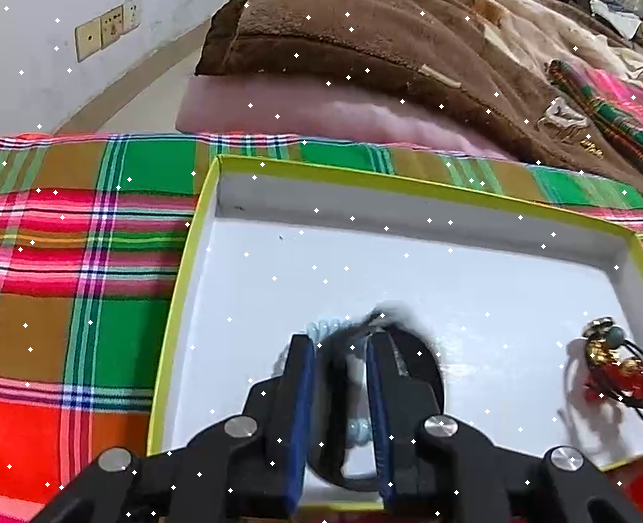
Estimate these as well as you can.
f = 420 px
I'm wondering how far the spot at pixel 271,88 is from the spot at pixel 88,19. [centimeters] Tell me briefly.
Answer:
Around 77.3 centimetres.
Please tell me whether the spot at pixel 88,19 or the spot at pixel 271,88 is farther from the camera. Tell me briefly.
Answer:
The spot at pixel 88,19 is further away.
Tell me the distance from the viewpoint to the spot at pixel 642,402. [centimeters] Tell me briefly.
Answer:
I'd say 15.6 centimetres.
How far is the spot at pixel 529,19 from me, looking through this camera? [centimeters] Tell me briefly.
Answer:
Estimated at 75.3 centimetres.
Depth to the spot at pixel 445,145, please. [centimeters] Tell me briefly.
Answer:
The depth is 33.2 centimetres.
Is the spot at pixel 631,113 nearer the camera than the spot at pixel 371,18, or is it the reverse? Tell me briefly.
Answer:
The spot at pixel 371,18, it seems.
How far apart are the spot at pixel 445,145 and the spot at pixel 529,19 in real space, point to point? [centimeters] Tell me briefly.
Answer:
approx 72.4 centimetres
